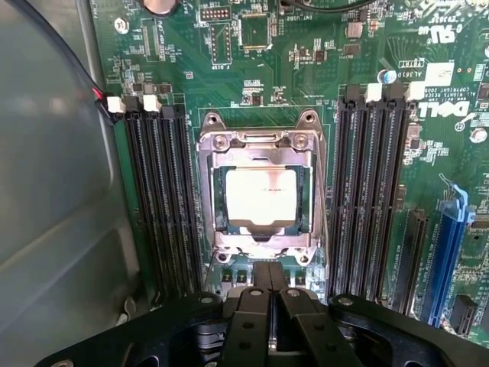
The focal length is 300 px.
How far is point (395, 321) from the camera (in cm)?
8.9
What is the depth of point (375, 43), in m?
0.154
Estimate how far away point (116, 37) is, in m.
0.166
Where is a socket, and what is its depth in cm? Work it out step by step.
Location: (260, 141)
Edges: (200, 190), (324, 187)
Apparent size = √((324 − 200)² + (190 − 187)²) = 124 px
Real size ≈ 7.7 cm
Distance from the camera = focal length × real size / apparent size = 300 × 7.7 / 124 = 18.6 cm
